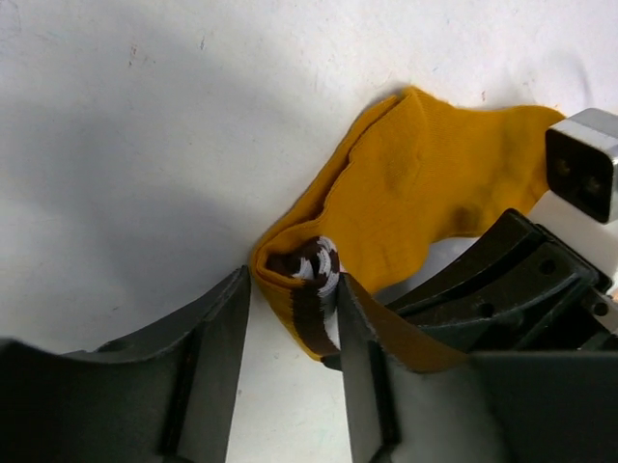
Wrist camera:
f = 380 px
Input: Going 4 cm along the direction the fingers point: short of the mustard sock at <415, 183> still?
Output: Yes.
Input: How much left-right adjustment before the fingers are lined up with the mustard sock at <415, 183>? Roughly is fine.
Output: Right 6 cm.
